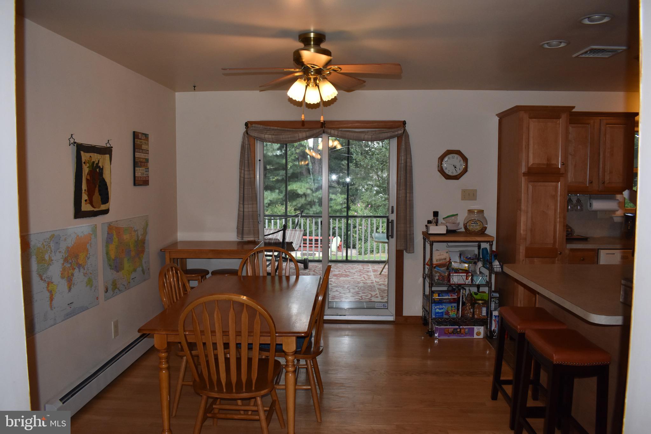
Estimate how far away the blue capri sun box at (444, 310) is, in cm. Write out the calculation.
Opposite edges: (431, 310), (457, 310)
Physical size ~ 26.2 cm
Size in the image = 457 - 431 = 26 px
Focal length ~ 490 px
Distance = focal length * physical size / size in the image = 490 * 26.2 / 26 = 493.8 cm
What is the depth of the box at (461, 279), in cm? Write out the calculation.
Opposite edges: (449, 278), (471, 278)
Physical size ~ 22.0 cm
Size in the image = 471 - 449 = 22 px
Distance = focal length * physical size / size in the image = 490 * 22.0 / 22 = 490.0 cm
